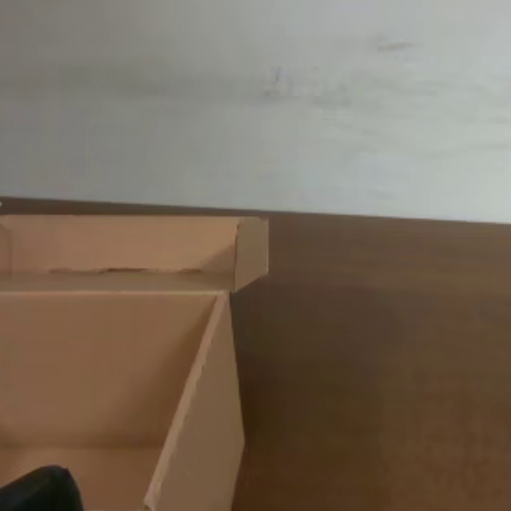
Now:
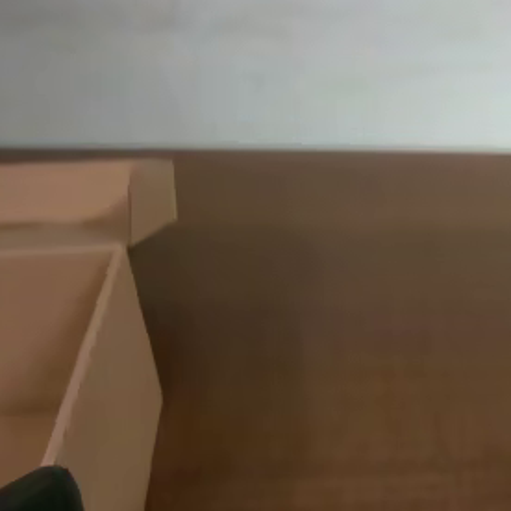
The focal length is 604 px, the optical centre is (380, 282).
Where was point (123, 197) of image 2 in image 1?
[229, 248]
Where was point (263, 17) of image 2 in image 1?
[358, 93]
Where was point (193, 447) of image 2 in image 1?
[272, 494]
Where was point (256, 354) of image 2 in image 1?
[336, 408]
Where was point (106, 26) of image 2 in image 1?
[215, 97]
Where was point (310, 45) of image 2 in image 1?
[399, 119]
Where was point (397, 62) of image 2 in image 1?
[481, 137]
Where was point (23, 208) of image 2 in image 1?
[131, 255]
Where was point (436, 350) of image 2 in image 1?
out of view
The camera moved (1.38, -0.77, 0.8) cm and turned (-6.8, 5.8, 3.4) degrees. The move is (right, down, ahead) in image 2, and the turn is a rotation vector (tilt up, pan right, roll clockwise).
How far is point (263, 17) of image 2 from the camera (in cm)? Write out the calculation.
Match in image 1: (358, 93)
Lens distortion: small
Without the rotation = (358, 93) rotated by (6.8, -5.8, -3.4) degrees = (280, 12)
Shift in x = 280 - 263 = 17 px
Pixels from centre = 280 - 380 = -100 px
Depth = (focal length · move right - pixels from centre · move ahead) / shift = (604 · 1.38 - (-100) · 0.8) / 17 = (833.52 - (-80)) / 17 = 913.52 / 17 = 53.7 cm
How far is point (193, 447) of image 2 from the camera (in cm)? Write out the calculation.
Match in image 1: (272, 494)
Lens distortion: small
Without the rotation = (272, 494) rotated by (6.8, -5.8, -3.4) degrees = (223, 428)
Shift in x = 223 - 193 = 30 px
Pixels from centre = 223 - 380 = -157 px
Depth = (focal length · move right - pixels from centre · move ahead) / shift = (604 · 1.38 - (-157) · 0.8) / 30 = (833.52 - (-125.6)) / 30 = 959.12 / 30 = 32.0 cm
